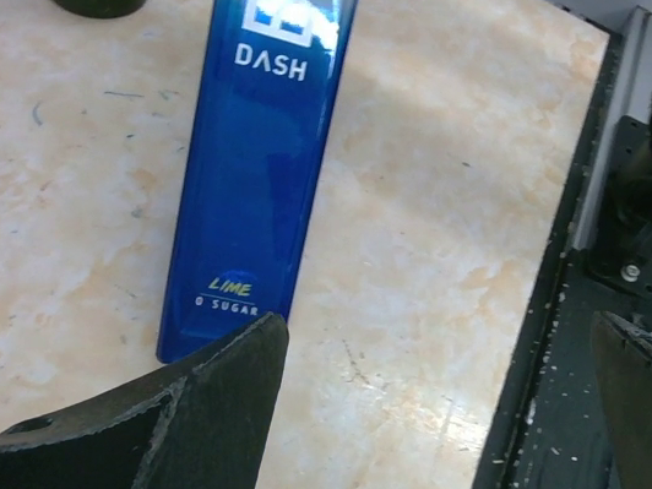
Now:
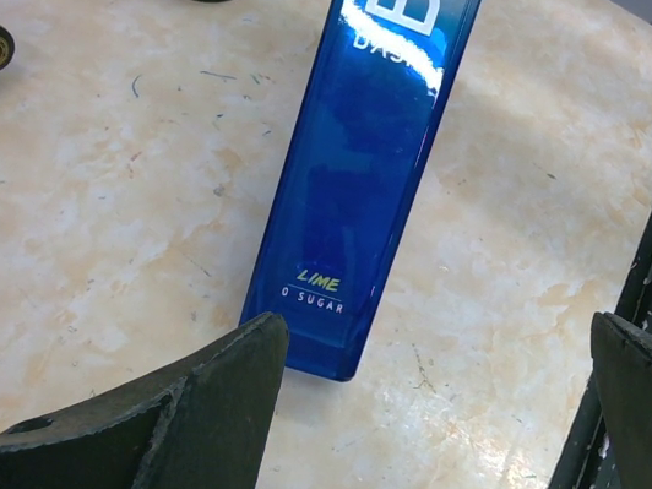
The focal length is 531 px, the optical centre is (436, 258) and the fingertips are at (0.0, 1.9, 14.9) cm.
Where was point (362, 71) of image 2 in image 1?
[247, 85]
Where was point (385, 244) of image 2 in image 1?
[292, 245]
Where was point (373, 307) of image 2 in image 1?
[286, 306]
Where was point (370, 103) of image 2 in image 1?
[259, 114]
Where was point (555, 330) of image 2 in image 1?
[478, 311]
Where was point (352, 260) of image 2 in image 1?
[261, 264]
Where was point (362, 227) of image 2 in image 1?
[268, 231]
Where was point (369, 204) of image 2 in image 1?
[272, 208]
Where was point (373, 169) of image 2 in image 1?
[270, 176]
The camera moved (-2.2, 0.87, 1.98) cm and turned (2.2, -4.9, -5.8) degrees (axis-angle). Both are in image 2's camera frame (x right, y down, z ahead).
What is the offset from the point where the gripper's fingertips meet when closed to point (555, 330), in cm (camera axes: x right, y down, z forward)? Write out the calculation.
Match in image 1: (478, 311)
Lens distortion: small
Corrected for the turn = (478, 311) rotated by (-2.2, 4.9, 5.8) degrees = (518, 339)
Shift in x = 518 - 555 = -37 px
Pixels from centre = 518 - 436 = 82 px
Depth = (focal length * move right - pixels from centre * move ahead) / shift = (531 * (-2.2) - 82 * 1.98) / (-37) = (-1168.2 - 162.36) / (-37) = -1330.56 / (-37) = 36.0 cm
Right of the camera = (x - centre x) * depth / focal length = (555 - 436) * 36.0 / 531 = 8.1 cm
Down from the camera = (y - centre y) * depth / focal length = (330 - 258) * 36.0 / 531 = 4.9 cm
Offset = (right, down, depth) - fingertips = (8.1, 4.9, 36.0) - (0.0, 1.9, 14.9) = (8.1, 3.0, 21.1) cm
Between the fingers? no
